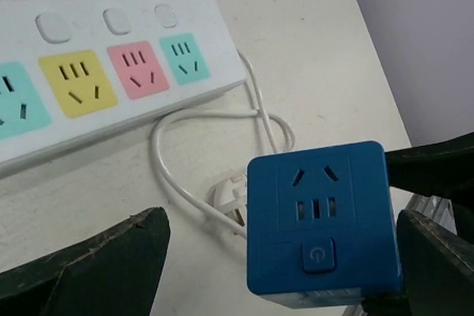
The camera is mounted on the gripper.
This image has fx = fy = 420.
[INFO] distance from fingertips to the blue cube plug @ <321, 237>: 2.1 cm
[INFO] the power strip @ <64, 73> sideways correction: Left by 11.9 cm
